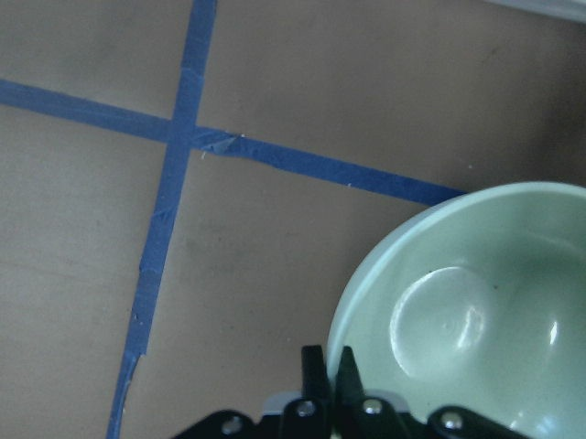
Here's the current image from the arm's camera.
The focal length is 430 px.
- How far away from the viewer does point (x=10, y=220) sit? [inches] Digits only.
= 7.3
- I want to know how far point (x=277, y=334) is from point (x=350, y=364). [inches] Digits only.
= 2.6
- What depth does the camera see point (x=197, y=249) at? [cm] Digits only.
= 19.2
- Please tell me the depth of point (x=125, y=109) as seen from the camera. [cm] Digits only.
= 18.1
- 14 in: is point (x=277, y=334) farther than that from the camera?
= nope
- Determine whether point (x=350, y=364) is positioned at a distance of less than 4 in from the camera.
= nope
